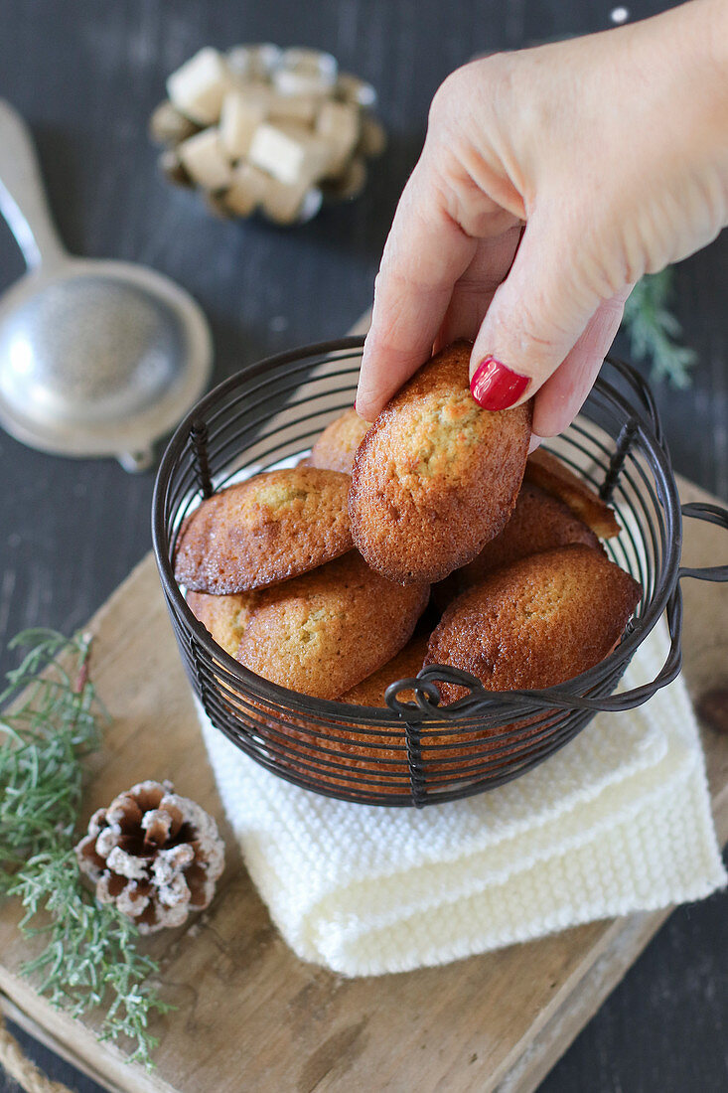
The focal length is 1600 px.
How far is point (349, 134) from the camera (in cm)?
81.2
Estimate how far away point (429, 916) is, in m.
0.542
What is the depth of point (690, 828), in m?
0.561
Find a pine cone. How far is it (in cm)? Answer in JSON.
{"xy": [152, 855], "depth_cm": 54.5}
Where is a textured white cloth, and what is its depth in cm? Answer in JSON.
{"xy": [485, 844], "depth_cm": 54.0}
